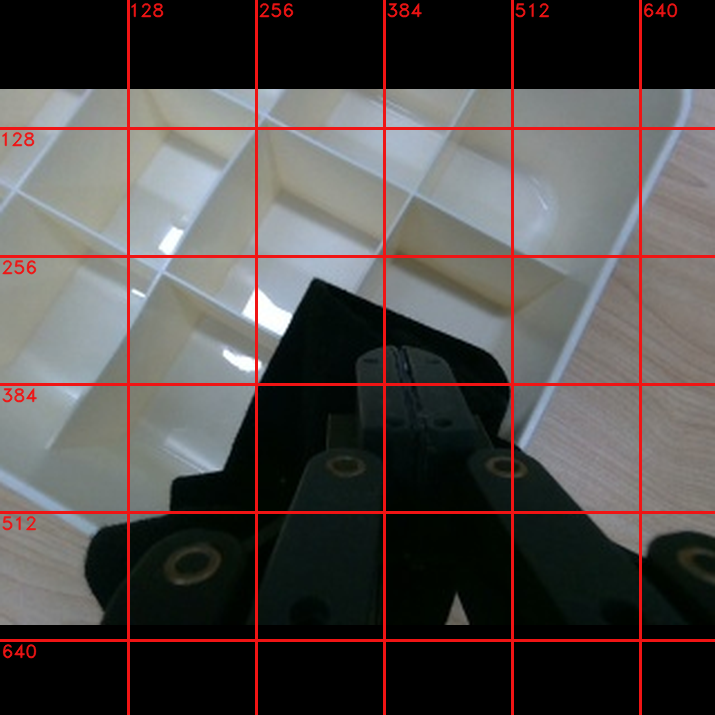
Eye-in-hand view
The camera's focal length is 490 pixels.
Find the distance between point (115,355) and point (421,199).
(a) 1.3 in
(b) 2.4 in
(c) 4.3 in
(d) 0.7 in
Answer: (c) 4.3 in
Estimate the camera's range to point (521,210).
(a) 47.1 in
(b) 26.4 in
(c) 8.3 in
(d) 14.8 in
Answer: (c) 8.3 in
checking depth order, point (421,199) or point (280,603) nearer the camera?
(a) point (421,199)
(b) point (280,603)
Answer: (b) point (280,603)
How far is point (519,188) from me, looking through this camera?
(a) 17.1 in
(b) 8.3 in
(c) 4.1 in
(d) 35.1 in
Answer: (b) 8.3 in
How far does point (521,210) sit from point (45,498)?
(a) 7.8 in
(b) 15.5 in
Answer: (a) 7.8 in
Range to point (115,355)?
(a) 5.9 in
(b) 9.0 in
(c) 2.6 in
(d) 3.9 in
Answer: (a) 5.9 in
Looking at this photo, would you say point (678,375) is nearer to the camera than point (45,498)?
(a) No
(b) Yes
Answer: (a) No
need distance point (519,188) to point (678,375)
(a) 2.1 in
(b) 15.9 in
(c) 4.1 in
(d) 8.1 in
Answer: (c) 4.1 in
